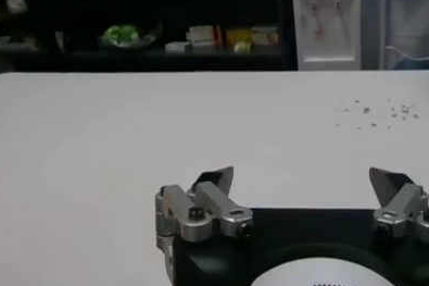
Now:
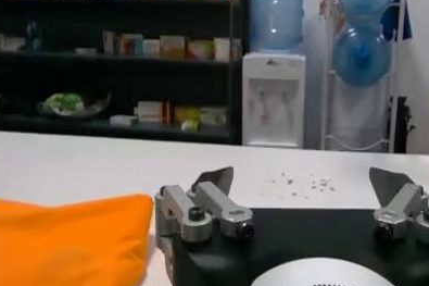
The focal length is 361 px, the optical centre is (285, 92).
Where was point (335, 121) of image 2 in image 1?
[394, 30]
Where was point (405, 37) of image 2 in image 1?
out of view
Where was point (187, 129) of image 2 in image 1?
[240, 51]
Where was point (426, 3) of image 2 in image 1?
out of view
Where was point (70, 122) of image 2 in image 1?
[129, 53]
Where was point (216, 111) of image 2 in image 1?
[267, 30]
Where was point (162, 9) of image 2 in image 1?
out of view
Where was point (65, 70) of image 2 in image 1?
[115, 1]
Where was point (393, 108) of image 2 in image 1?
out of view
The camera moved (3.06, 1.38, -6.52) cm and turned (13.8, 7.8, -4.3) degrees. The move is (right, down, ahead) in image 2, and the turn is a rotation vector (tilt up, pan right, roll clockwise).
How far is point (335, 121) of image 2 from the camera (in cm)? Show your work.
Same point in image 1: (394, 30)
Lens distortion: small
With the camera's turn undone = (394, 30) rotated by (-13.8, -7.8, 4.3) degrees = (342, 124)
Parallax in x = 342 - 335 = 7 px, too small to triangulate
Depth: about 202.4 cm
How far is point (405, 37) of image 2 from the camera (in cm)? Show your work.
Same point in image 1: out of view, so can't triangulate
Depth: about 160.7 cm
